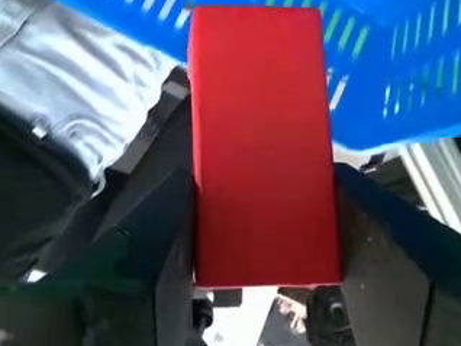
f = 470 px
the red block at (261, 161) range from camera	9.4 cm
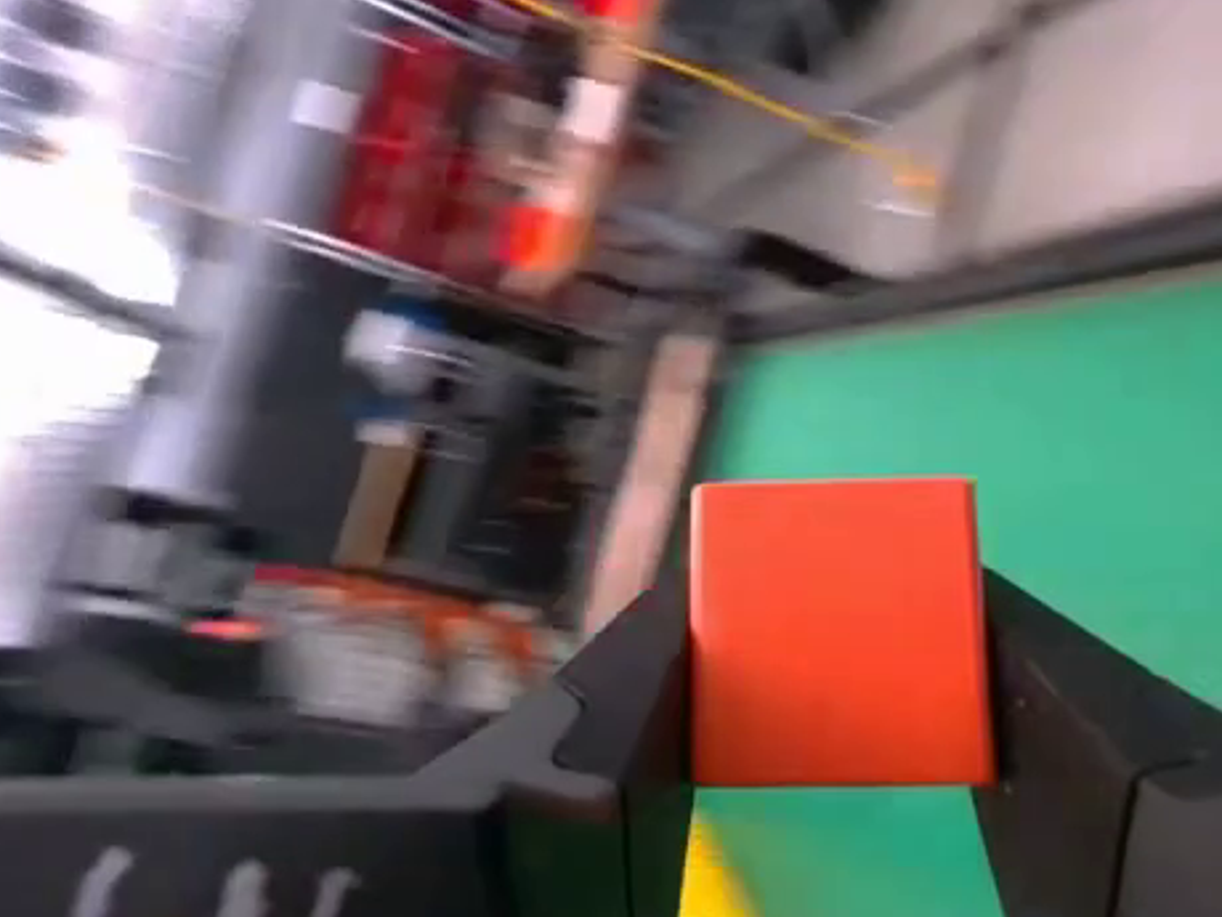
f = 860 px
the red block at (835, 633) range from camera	8.3 cm
